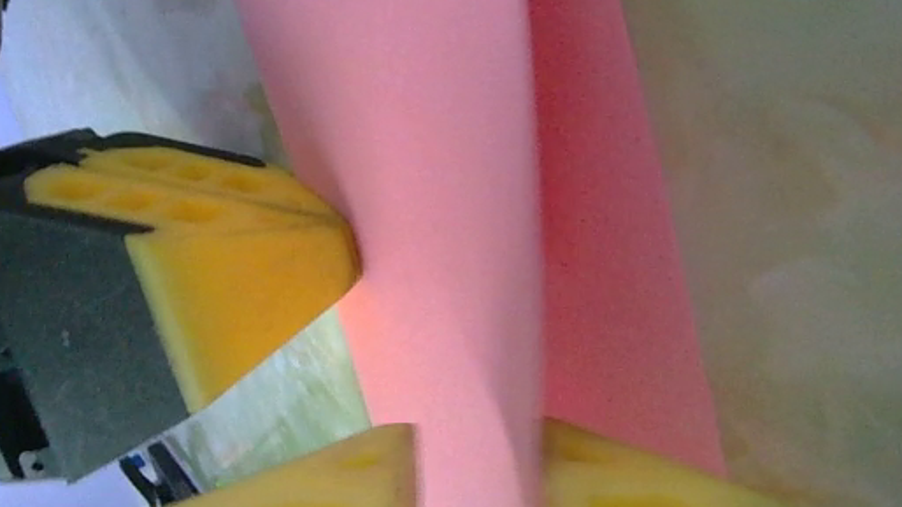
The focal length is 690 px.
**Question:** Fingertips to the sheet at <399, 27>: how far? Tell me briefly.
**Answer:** The sheet at <399, 27> lies roughly 6.3cm from the fingertips.

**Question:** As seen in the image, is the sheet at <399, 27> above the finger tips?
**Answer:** Yes.

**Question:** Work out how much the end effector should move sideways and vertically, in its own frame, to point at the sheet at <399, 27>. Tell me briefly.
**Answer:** You'd move 1.1cm to the left and 5.0cm up.

